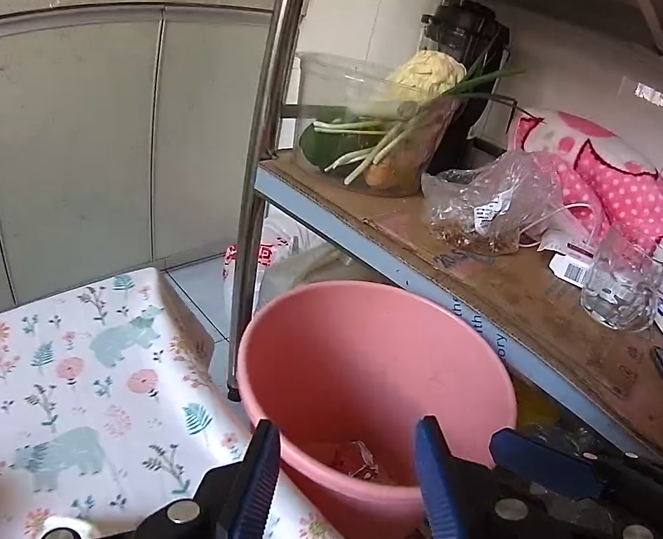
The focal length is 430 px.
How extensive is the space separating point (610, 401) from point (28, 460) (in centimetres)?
44.2

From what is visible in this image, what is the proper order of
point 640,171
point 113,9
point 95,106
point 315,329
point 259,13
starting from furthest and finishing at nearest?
point 259,13, point 95,106, point 113,9, point 640,171, point 315,329

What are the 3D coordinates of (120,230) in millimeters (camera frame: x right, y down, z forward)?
(-519, -107, 979)

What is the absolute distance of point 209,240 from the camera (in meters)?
1.199

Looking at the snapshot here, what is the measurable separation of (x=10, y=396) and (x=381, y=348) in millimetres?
340

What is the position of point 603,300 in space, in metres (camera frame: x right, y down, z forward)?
(0.272, 0.024, 0.373)

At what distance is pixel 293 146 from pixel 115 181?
0.560 meters

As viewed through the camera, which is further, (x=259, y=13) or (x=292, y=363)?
(x=259, y=13)

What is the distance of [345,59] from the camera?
601 mm

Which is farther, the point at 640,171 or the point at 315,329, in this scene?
the point at 640,171

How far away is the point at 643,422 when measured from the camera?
0.926 feet

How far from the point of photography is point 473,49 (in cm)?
54.7

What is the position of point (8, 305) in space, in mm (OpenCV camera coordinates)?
(-777, 59, 823)

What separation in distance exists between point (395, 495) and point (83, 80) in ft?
2.990

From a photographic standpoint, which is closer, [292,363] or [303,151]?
[292,363]

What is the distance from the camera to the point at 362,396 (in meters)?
0.456

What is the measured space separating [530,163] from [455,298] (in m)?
0.154

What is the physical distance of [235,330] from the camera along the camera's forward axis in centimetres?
75.5

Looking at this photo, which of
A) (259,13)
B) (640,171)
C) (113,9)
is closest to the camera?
(640,171)

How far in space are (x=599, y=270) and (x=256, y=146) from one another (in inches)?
18.17

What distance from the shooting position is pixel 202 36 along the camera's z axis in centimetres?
85.5

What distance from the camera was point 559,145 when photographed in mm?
573

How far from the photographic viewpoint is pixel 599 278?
373mm
